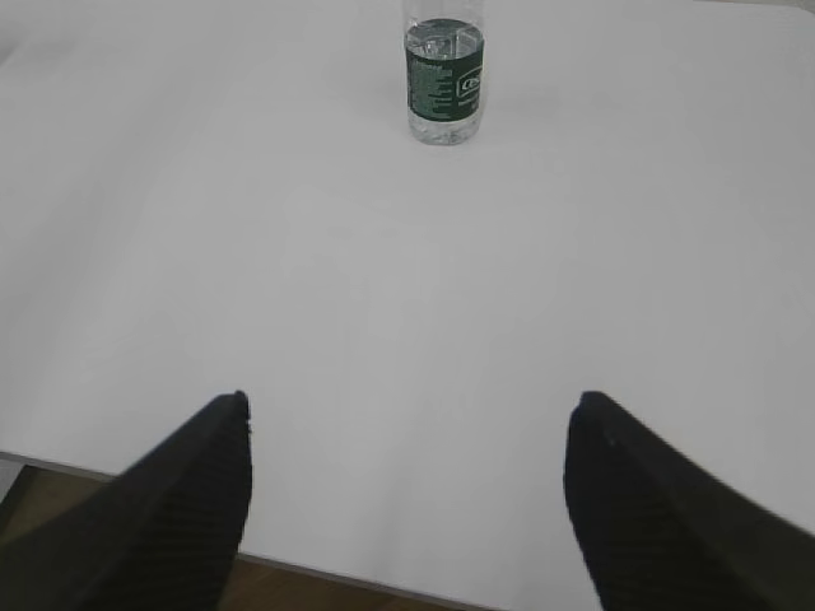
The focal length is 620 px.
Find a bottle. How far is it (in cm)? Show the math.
Pixel: (446, 73)
Endpoints: (406, 72), (483, 72)
Size in the image = 483 - 406 = 77 px
True size ≈ 5.8 cm
Depth = focal length × true size / size in the image = 620 × 5.8 / 77 = 46.7 cm
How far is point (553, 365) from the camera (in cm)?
38.2
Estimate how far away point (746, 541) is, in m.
0.075
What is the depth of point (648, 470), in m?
0.092
